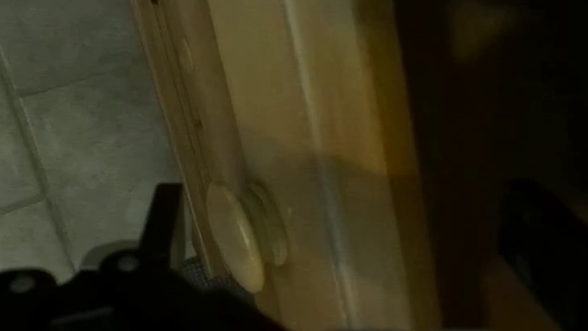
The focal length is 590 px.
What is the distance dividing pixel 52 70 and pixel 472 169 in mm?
788

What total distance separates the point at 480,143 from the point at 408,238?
34mm

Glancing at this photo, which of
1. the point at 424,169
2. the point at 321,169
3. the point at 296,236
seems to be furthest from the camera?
the point at 296,236

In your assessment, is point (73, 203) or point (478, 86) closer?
point (478, 86)

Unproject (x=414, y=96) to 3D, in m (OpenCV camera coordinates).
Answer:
(0.031, -0.018, 0.155)

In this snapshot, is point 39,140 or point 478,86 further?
point 39,140

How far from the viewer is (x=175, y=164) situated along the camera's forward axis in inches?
37.54

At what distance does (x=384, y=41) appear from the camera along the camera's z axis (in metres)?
0.147

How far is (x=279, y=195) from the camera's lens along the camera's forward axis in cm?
21.5

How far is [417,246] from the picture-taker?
0.166m

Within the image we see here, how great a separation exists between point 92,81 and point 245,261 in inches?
28.20

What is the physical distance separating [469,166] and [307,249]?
0.216 feet

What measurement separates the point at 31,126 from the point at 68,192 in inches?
4.70

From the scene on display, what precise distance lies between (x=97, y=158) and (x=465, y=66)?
32.23 inches

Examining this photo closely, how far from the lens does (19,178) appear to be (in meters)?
0.859

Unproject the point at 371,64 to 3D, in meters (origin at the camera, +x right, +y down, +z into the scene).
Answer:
(0.019, -0.025, 0.148)

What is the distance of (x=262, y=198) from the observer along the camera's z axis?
0.221 meters

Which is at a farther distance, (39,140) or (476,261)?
(39,140)

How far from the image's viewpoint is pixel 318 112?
0.564ft

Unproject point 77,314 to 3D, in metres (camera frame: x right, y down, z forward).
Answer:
(-0.040, 0.028, 0.109)

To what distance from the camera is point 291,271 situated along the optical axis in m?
0.228

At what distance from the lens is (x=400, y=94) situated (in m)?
0.153

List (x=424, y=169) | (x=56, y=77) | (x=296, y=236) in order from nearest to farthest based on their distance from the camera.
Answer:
(x=424, y=169) → (x=296, y=236) → (x=56, y=77)
